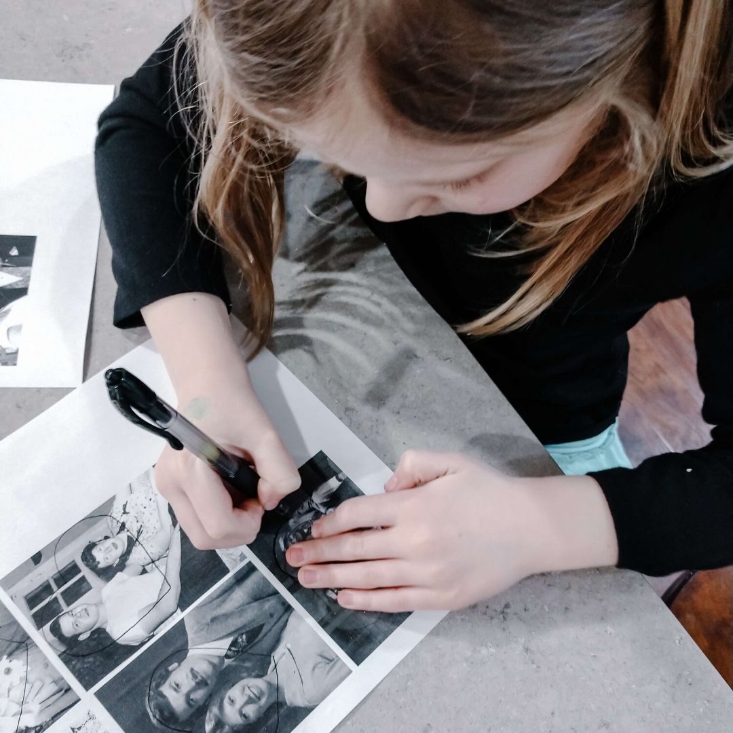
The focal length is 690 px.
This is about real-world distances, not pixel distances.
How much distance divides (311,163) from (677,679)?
0.45 meters

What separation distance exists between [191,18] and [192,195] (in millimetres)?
130

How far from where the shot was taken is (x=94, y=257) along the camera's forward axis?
53 centimetres

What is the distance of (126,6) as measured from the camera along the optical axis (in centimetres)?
63

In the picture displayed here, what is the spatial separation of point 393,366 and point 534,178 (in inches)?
6.4

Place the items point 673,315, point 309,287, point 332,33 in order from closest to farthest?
point 332,33 < point 309,287 < point 673,315

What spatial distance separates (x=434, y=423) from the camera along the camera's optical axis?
481mm

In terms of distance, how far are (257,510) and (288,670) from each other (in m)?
0.10

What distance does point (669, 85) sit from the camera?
366 mm

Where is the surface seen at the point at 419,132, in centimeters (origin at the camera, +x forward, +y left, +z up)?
(32, -2, 11)

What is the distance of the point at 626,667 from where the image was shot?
42 centimetres

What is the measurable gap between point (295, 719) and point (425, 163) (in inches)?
12.6

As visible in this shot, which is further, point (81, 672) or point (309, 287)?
point (309, 287)

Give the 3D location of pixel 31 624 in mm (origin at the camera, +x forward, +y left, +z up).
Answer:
(420, 203, -157)

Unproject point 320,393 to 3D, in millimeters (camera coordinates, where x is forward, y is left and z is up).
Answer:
(488, 32, -19)

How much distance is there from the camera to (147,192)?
527mm

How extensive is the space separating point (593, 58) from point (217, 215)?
0.94 feet

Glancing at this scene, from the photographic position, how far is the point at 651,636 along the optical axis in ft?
1.40

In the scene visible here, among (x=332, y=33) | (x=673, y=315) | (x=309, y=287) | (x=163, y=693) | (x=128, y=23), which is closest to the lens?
(x=332, y=33)

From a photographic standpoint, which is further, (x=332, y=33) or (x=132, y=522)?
(x=132, y=522)

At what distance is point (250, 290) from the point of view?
0.52 m

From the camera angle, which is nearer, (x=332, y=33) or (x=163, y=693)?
(x=332, y=33)

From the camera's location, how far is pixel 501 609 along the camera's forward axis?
1.42ft
